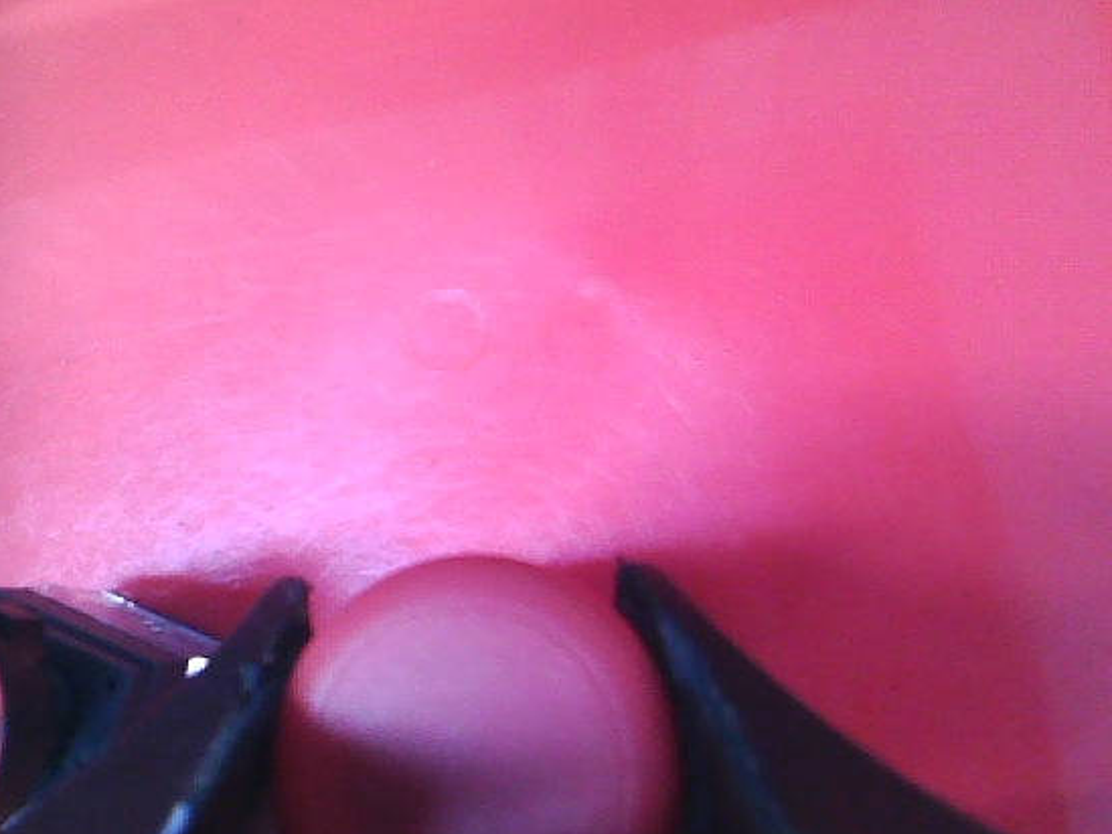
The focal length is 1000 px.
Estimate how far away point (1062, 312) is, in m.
0.16
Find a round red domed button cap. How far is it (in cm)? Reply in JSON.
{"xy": [479, 735], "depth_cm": 8.6}
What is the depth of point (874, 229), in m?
0.17
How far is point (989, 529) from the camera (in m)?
0.15
